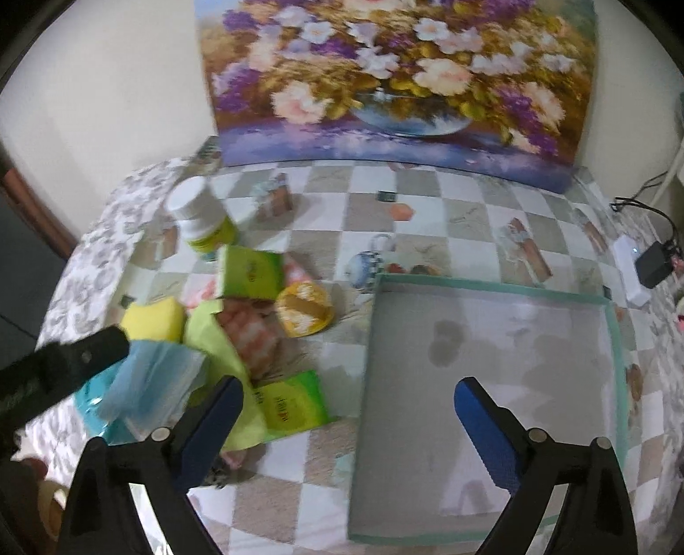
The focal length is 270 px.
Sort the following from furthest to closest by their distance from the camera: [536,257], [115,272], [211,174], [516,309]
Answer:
[211,174] → [115,272] → [536,257] → [516,309]

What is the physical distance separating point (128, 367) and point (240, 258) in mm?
137

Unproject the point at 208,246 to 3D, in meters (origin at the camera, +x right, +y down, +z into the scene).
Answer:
(-0.146, -0.037, 0.270)

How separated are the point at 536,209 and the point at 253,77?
17.93 inches

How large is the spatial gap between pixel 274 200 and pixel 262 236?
6.5 centimetres

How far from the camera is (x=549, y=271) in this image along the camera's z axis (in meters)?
0.260

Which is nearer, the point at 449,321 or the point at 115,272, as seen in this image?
the point at 449,321

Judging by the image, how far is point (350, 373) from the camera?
229 millimetres

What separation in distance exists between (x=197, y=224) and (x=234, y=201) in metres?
0.135

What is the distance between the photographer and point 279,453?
0.194 m

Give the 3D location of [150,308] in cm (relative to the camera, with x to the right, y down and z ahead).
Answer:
(-20.9, 3.0, 24.1)

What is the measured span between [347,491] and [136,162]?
803 millimetres

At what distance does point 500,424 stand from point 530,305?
22.8 cm

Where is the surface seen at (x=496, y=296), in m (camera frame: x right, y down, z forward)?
(0.156, 0.016, 0.239)

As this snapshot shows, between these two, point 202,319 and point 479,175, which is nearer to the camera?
point 202,319

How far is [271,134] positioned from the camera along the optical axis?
0.371 m

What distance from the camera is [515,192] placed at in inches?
13.23

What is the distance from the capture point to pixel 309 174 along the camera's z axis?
14.90 inches

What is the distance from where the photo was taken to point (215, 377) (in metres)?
0.190

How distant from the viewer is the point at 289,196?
1.170ft

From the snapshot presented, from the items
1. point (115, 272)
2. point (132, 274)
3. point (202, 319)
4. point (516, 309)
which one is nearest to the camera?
point (202, 319)

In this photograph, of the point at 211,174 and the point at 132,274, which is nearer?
the point at 132,274

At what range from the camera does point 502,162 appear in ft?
1.102
